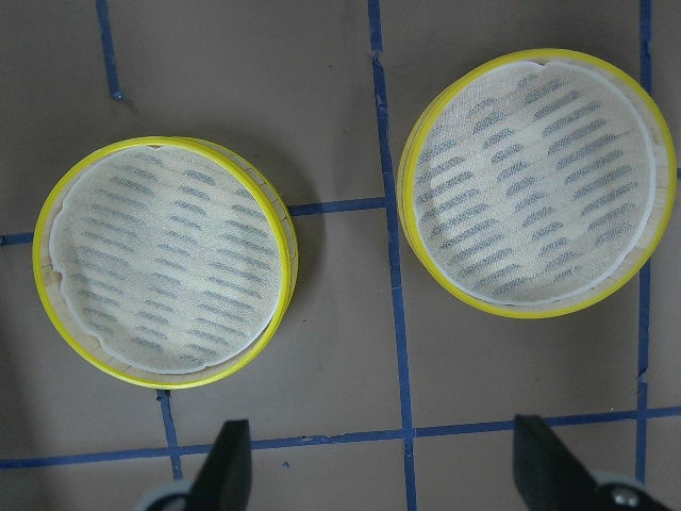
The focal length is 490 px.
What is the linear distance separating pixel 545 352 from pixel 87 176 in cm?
45.6

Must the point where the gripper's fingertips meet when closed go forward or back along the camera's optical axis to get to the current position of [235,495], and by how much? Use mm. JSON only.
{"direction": "back", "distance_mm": 33}

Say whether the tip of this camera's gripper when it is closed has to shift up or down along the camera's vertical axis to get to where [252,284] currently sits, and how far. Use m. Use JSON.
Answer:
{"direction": "up", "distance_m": 0.031}

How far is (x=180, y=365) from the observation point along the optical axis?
468mm

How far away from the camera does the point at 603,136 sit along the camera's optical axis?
42.7 cm

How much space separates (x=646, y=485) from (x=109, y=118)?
0.651m

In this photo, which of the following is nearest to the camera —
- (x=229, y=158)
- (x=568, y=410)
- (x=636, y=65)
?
(x=229, y=158)

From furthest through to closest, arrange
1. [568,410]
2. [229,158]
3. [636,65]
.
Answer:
[568,410] → [636,65] → [229,158]

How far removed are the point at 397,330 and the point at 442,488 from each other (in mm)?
180

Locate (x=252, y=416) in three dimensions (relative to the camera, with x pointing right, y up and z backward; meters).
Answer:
(-0.093, -0.166, -0.510)

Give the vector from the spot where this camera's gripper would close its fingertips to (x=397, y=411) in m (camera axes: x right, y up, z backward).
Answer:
(0.044, -0.101, -0.345)

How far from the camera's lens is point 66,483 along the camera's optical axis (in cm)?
53.1

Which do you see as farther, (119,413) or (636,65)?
(119,413)

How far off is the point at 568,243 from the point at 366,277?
18.6cm

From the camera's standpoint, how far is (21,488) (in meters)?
0.534

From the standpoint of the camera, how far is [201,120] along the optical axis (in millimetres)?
457

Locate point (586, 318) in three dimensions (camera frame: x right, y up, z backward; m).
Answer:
(0.239, -0.062, -0.483)

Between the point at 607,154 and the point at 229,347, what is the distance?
381mm

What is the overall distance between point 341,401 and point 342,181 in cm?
22.2

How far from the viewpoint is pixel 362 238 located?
474mm

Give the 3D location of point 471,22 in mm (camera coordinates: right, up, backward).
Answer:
(114, 206, -437)

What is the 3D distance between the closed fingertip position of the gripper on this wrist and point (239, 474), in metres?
0.048

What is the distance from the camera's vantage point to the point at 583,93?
1.373 feet

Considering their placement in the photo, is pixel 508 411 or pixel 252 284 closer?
pixel 252 284

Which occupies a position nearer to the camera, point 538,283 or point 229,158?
point 229,158

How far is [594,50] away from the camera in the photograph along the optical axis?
1.439ft

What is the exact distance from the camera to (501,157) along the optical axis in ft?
1.423
